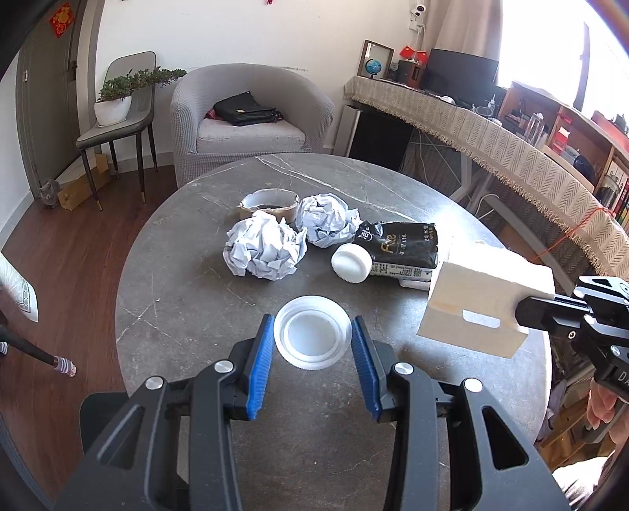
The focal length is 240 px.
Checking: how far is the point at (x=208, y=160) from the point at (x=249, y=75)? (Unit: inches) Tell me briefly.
Looks like 26 inches.
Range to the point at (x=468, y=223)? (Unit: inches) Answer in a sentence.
It's about 13 inches away.
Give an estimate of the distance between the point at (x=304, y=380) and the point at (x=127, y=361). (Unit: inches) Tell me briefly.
~4 inches
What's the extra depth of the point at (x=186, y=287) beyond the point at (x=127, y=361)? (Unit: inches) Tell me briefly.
2 inches, approximately.
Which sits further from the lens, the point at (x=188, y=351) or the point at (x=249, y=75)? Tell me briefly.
Probably the point at (x=249, y=75).
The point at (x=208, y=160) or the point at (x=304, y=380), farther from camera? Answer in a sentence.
That would be the point at (x=208, y=160).
